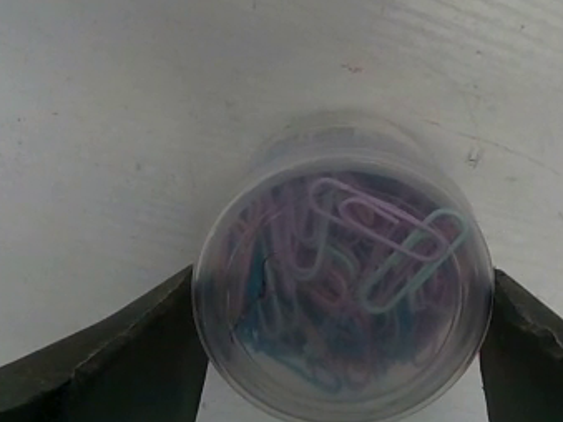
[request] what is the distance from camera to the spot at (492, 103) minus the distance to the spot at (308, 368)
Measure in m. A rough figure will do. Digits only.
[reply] 0.03
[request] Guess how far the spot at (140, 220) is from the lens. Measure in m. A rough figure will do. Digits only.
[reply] 0.18
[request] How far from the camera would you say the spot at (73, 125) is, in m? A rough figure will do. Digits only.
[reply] 0.18
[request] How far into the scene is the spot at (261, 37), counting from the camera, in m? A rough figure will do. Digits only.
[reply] 0.17
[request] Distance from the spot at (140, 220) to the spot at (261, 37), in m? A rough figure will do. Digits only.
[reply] 0.06
